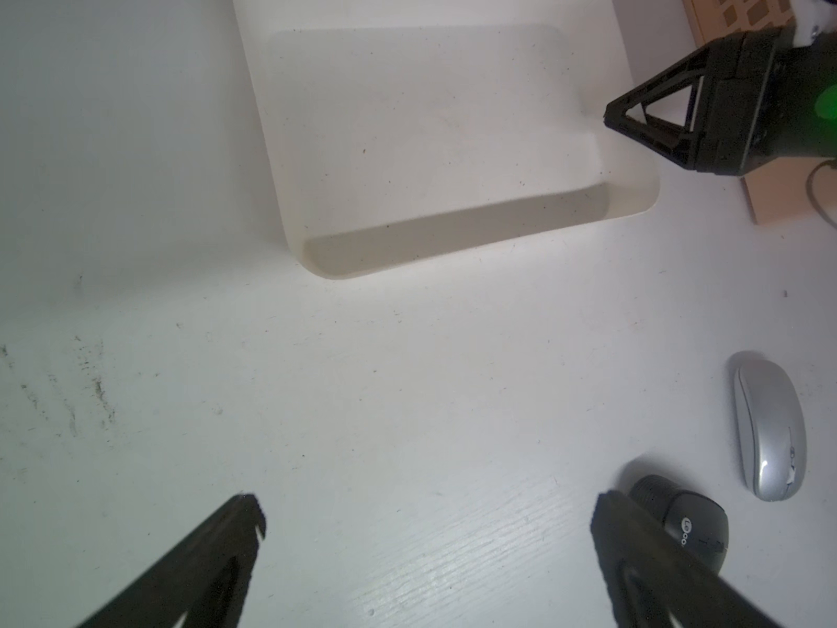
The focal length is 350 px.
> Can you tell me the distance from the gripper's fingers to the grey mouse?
About 14.0 inches.
